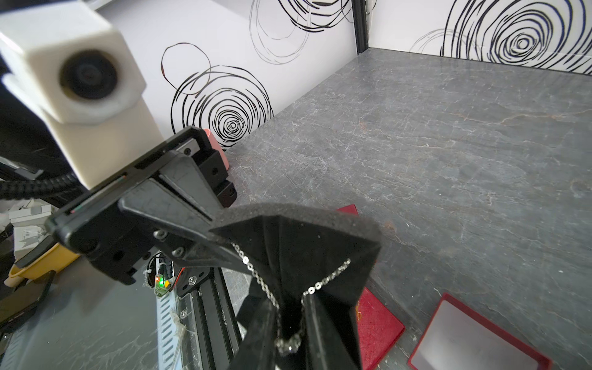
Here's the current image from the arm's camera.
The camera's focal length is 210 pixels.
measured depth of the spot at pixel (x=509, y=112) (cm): 36.6
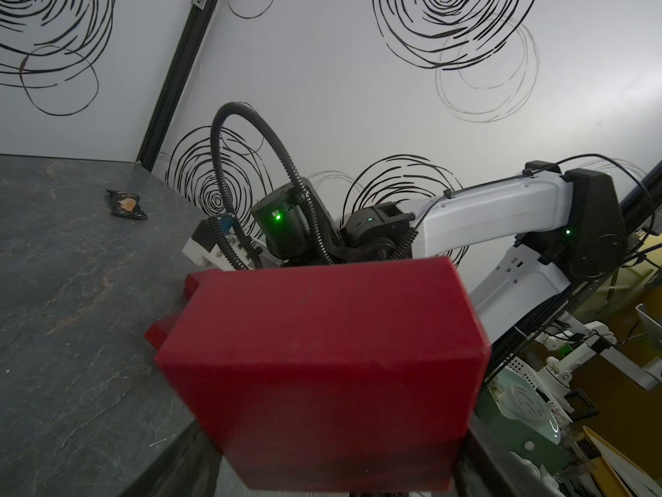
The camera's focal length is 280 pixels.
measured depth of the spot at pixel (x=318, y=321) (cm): 7.0
